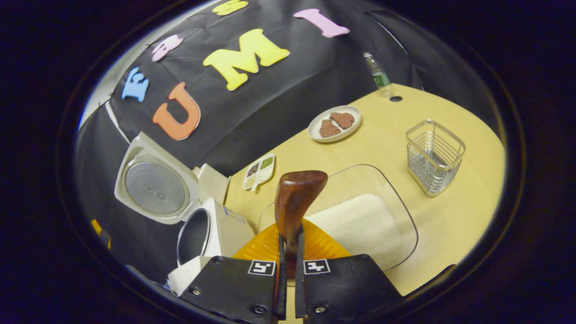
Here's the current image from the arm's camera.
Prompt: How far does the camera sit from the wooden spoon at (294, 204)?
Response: 0.091 m.

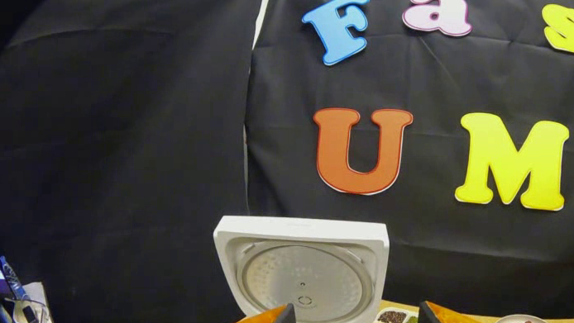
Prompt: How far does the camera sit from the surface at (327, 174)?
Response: 0.803 m.

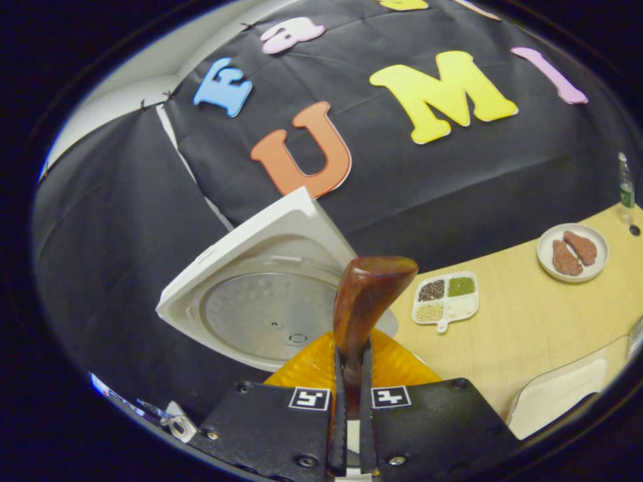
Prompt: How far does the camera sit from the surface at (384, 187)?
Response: 0.577 m.

